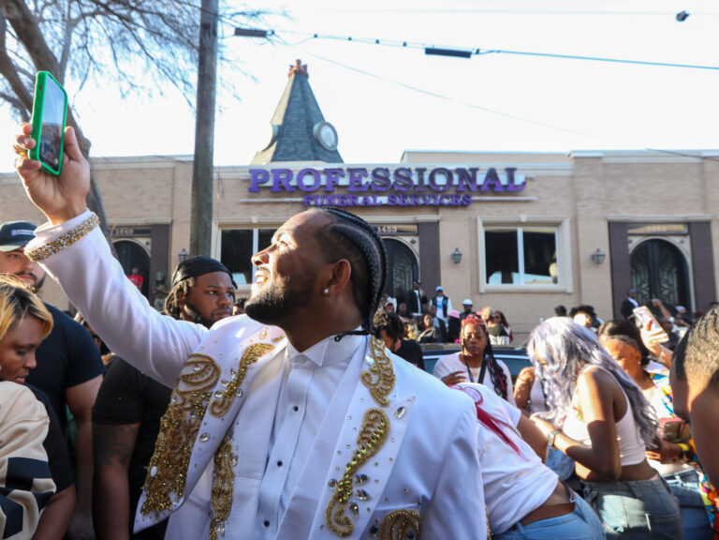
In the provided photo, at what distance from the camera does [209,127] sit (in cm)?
803

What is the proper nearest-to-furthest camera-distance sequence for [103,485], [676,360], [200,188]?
1. [676,360]
2. [103,485]
3. [200,188]

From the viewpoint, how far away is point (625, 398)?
3064 millimetres

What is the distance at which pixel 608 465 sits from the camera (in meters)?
2.88

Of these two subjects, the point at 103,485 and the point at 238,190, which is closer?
the point at 103,485

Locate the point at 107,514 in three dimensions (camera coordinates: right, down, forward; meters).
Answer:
(-1.07, 1.03, 2.48)

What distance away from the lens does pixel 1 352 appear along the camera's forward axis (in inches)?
85.2

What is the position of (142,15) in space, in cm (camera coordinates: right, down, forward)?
(-326, -382, 879)

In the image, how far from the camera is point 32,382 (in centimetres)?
259

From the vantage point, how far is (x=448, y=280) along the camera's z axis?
59.8 feet

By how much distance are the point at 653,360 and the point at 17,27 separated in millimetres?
8407

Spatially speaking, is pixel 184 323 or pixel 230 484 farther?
pixel 184 323

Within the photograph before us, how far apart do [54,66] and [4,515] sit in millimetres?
7799

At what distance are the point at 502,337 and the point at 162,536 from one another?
9.82 meters

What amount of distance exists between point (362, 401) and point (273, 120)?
2249cm

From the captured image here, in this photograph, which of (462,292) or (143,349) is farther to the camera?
(462,292)

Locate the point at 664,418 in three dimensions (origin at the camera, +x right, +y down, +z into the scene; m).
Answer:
(1.89, 0.92, 3.62)

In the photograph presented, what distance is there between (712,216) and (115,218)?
18919 millimetres

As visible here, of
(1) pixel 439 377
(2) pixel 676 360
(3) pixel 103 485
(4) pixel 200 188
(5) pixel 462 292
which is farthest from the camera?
(5) pixel 462 292

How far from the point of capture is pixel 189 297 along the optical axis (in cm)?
321

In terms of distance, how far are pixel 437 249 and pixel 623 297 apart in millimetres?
5880

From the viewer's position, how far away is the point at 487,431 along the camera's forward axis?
2.23 m

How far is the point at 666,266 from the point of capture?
62.3 feet
